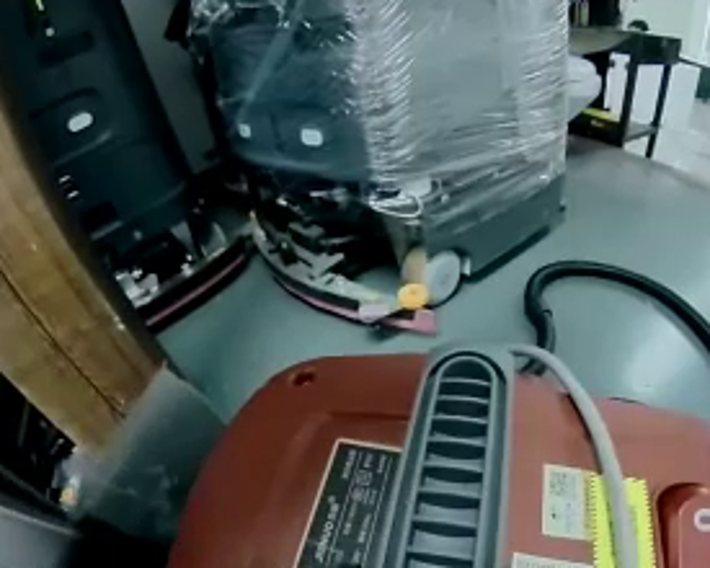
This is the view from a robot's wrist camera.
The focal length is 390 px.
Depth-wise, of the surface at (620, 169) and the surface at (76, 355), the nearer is the surface at (76, 355).
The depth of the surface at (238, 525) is 0.4 ft.
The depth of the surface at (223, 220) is 4.8 ft.
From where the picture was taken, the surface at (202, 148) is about 5.4 ft away.
